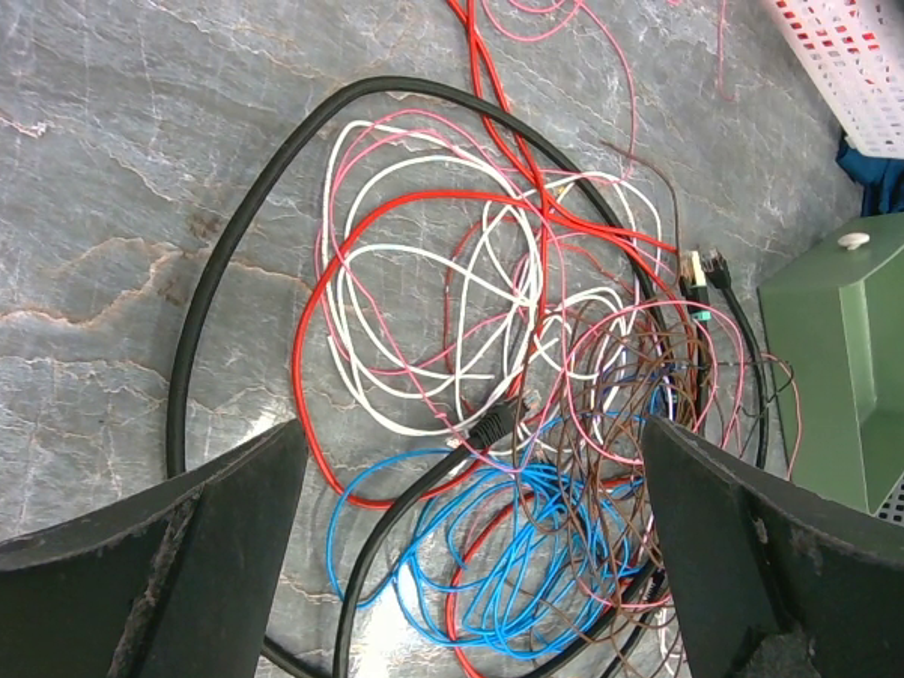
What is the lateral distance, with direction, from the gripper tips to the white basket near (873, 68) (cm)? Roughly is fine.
Right 27 centimetres
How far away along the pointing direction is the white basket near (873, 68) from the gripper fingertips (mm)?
About 333 millimetres
